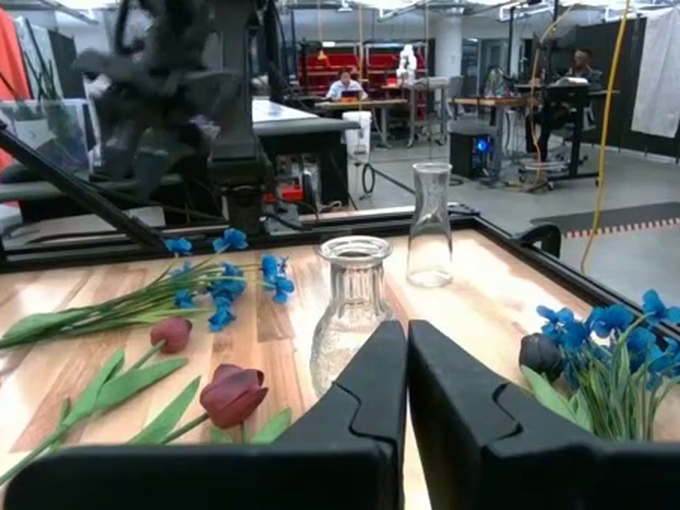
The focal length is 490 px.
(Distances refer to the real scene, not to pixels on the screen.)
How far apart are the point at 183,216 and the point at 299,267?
526mm

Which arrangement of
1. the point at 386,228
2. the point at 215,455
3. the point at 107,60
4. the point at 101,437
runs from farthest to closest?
the point at 386,228 → the point at 107,60 → the point at 101,437 → the point at 215,455

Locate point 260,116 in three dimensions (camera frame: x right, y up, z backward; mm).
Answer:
(-213, 375, -1331)

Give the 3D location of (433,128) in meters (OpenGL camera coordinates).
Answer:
(1.135, 1.537, -5.884)

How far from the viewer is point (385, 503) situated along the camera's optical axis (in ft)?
0.123

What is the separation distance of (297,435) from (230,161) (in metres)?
0.676

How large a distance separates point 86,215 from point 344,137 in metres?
0.650

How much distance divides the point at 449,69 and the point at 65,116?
17.112 feet

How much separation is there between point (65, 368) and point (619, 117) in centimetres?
741.5

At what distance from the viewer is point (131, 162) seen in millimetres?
493

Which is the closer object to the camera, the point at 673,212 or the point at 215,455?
the point at 215,455

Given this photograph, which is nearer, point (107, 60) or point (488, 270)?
point (107, 60)

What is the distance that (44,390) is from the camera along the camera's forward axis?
42.6cm

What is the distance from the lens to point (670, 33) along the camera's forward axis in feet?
18.240

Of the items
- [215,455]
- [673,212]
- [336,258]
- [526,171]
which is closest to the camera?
[215,455]

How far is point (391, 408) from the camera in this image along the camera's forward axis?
0.216 feet

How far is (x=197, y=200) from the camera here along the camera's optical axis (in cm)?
108.6

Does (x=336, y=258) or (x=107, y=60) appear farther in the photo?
(x=107, y=60)

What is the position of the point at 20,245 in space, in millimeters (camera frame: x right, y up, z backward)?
(-500, 15, -779)

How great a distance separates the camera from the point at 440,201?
0.579 metres

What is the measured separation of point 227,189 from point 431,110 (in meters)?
5.437

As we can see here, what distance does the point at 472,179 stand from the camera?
574.1 centimetres

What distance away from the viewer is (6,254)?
0.717m
